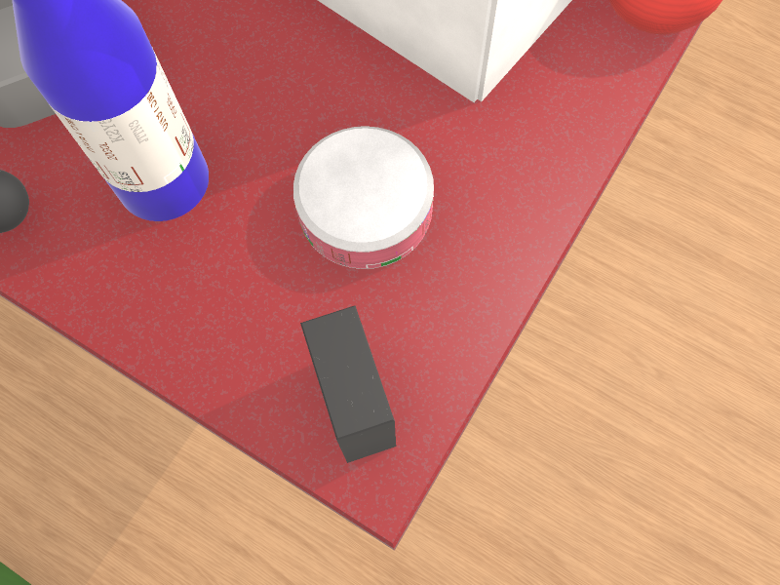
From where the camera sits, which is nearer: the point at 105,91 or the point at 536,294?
the point at 105,91

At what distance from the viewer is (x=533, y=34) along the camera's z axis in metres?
0.532

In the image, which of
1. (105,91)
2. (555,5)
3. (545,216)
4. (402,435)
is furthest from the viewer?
(555,5)

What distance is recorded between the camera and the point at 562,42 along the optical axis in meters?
0.544

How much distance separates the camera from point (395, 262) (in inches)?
19.20

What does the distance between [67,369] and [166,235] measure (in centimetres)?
77.8

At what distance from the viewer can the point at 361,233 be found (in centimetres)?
45.7

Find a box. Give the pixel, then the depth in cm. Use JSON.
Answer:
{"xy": [350, 383], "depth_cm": 38.4}

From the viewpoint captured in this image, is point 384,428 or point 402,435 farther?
point 402,435

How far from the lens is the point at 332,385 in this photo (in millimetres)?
383

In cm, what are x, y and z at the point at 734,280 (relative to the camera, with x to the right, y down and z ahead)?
(53.3, -1.9, 121.0)

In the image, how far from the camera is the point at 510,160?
0.512 m

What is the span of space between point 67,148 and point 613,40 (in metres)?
0.379

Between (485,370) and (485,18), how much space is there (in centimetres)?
20.4

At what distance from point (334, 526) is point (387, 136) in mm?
748

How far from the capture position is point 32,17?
1.120 ft

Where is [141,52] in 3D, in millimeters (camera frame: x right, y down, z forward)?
(-121, -117, 381)

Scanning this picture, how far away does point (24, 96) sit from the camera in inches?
19.86
